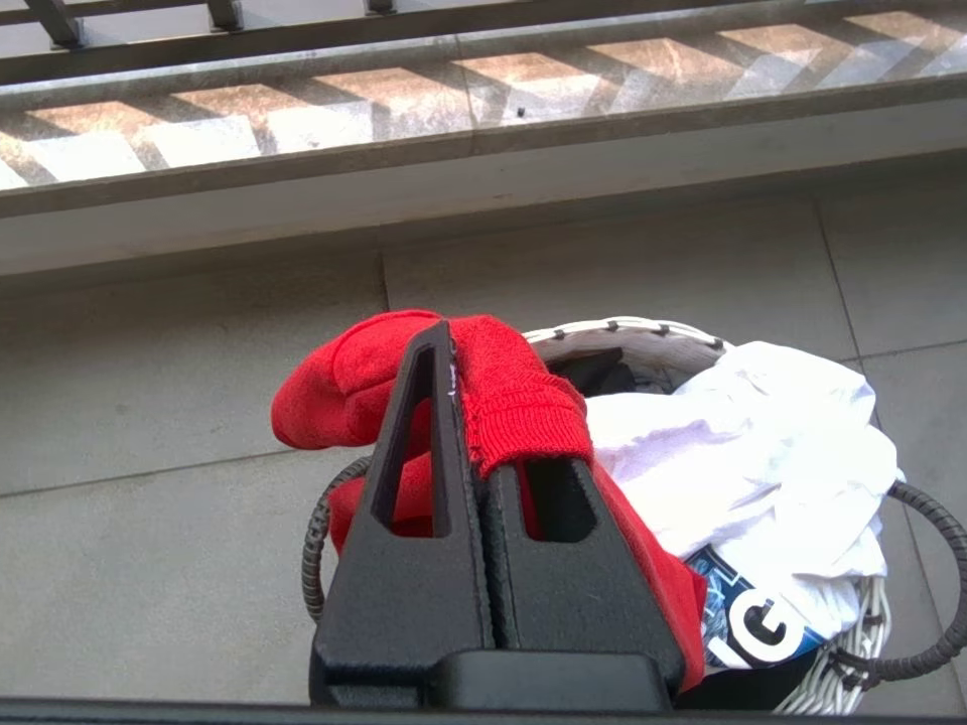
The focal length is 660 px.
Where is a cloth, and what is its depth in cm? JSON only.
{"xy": [750, 459], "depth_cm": 48.7}
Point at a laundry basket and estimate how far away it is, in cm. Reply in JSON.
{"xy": [670, 350], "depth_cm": 52.0}
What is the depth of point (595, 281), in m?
0.865
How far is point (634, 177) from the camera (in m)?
0.790
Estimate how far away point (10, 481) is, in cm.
74.5
